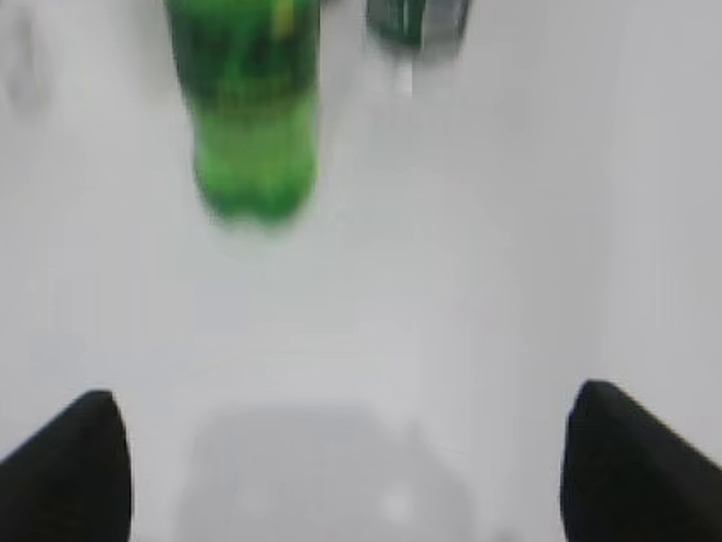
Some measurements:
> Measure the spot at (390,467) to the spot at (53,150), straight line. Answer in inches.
7.6 inches
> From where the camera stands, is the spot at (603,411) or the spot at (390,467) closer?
The spot at (603,411)
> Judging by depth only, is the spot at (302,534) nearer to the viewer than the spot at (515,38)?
Yes
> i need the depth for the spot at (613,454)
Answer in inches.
4.0 inches
